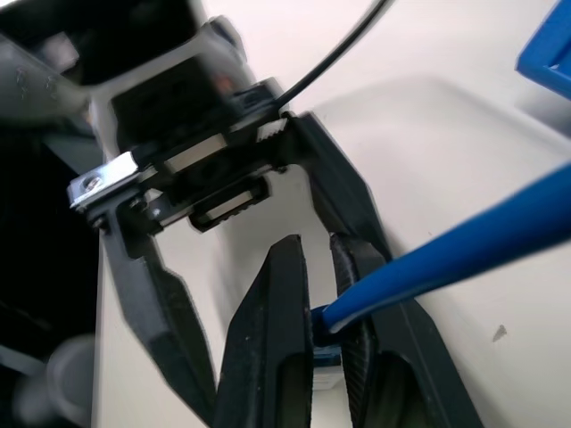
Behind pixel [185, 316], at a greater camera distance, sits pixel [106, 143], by 2.8 cm.
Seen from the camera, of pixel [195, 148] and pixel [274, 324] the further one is pixel [195, 148].
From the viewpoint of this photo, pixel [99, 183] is 11.4 cm away.
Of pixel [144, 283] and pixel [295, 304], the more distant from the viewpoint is pixel [144, 283].
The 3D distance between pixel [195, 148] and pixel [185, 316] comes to 5.3 cm.
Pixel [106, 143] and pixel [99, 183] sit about 2.4 cm from each other.
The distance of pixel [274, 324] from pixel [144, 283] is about 5.2 cm.
